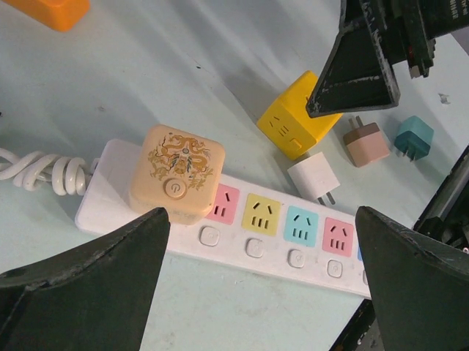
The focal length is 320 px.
[request] In which direction and by how much should the end effector translate sideways to align with the beige cube plug at (175, 179)? Round it. Answer in a sentence.
[reply] To be in line with the beige cube plug at (175, 179), the fingertips should slide 6 centimeters to the left.
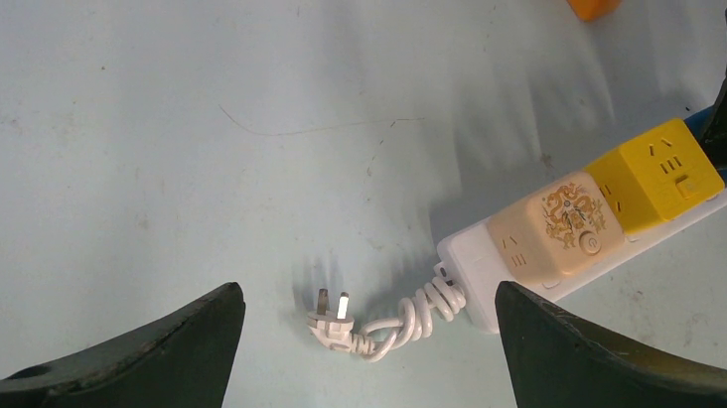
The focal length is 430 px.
[request] In which direction and by how much should the end effector translate sideways to align with the yellow cube socket at (655, 176)? Round it. Answer in a sentence.
[reply] To be in line with the yellow cube socket at (655, 176), the fingertips should slide 19 centimeters to the right.
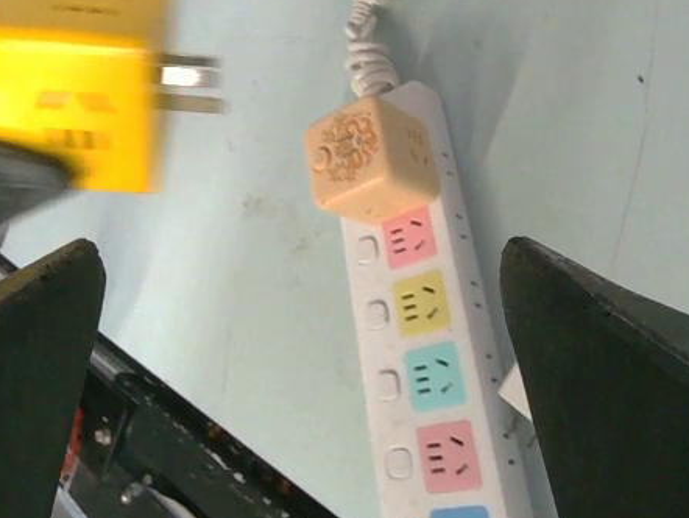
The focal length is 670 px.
[request] In which direction and by how much should the end effector translate sideways to align with the white power strip at (454, 495)? Round it. Answer in a sentence.
[reply] To be in line with the white power strip at (454, 495), the fingertips should slide 8 centimeters to the right.
